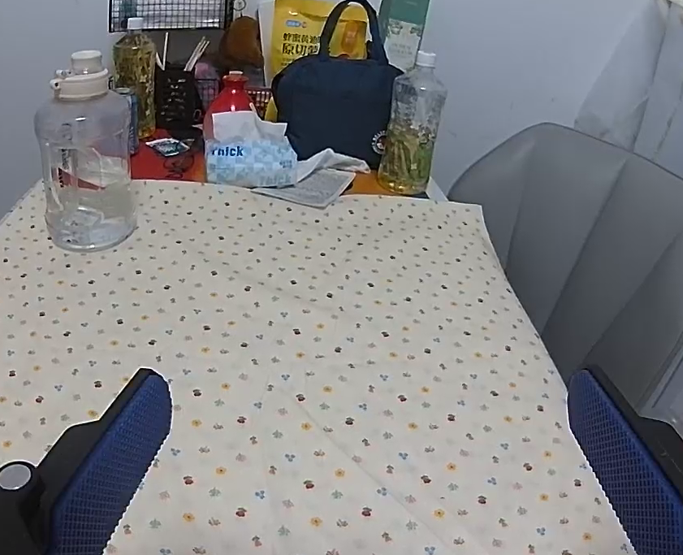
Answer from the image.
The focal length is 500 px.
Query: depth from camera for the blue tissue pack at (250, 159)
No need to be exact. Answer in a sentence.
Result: Judging by eye, the blue tissue pack at (250, 159) is 725 mm from the camera.
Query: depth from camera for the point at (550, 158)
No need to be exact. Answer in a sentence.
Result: Judging by eye, the point at (550, 158) is 794 mm from the camera.
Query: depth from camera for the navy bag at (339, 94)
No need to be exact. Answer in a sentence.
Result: Judging by eye, the navy bag at (339, 94) is 794 mm from the camera.
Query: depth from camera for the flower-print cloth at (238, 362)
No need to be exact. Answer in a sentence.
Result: Judging by eye, the flower-print cloth at (238, 362) is 444 mm from the camera.
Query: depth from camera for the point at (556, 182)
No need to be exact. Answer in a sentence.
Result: Judging by eye, the point at (556, 182) is 786 mm from the camera.
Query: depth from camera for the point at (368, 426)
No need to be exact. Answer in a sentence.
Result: Judging by eye, the point at (368, 426) is 404 mm from the camera.
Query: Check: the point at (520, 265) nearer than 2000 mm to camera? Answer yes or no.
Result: Yes
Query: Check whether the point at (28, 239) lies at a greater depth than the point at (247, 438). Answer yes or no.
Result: Yes
